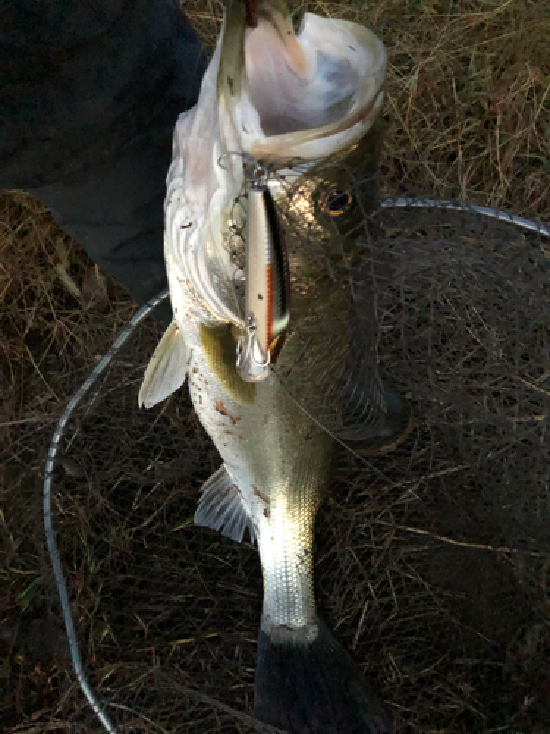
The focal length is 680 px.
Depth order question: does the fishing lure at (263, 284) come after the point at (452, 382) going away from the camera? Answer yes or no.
No.

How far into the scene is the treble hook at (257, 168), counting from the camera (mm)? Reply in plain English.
The depth of the treble hook at (257, 168) is 340 mm.

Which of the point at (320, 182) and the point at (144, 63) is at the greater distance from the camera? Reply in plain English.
Out of the point at (320, 182) and the point at (144, 63), the one further from the camera is the point at (144, 63).

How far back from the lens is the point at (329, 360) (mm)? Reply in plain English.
The camera is separated from the point at (329, 360) by 435 mm.

